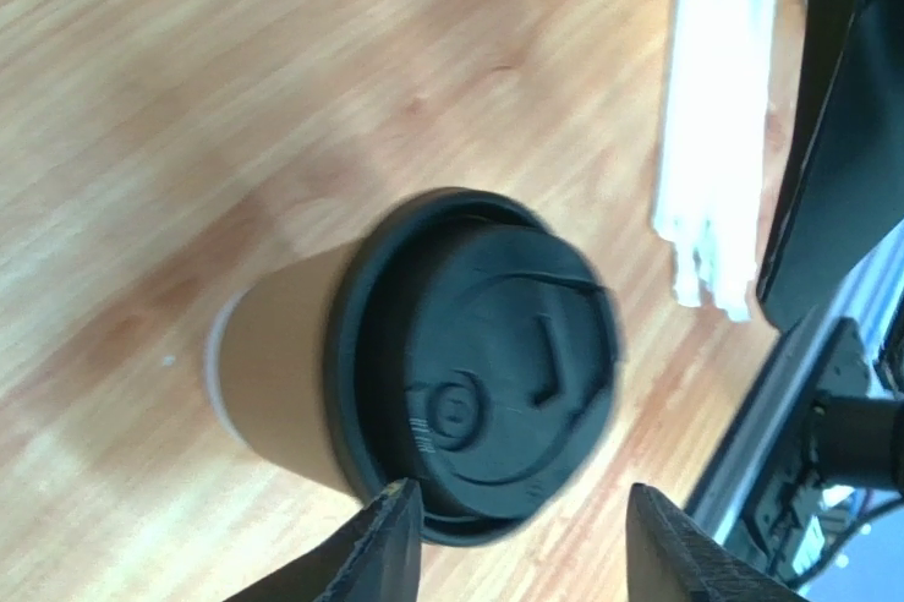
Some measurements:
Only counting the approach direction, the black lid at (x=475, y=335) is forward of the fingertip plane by 2 inches.
